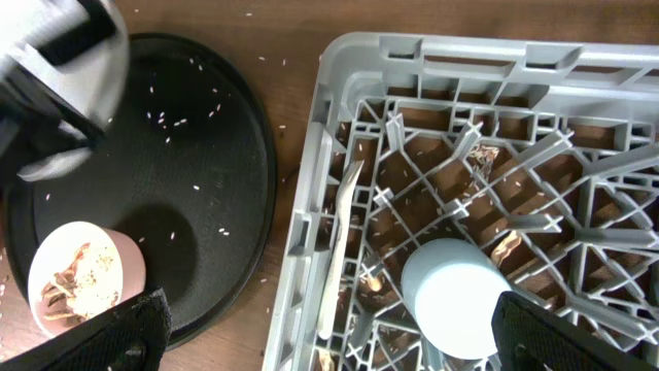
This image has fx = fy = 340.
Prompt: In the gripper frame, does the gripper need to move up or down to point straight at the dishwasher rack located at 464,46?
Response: up

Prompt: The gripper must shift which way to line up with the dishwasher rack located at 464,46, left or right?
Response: right

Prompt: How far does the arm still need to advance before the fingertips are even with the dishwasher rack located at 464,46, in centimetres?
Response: 17.0

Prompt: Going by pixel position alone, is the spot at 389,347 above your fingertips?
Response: no

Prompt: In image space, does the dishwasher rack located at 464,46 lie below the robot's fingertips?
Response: no

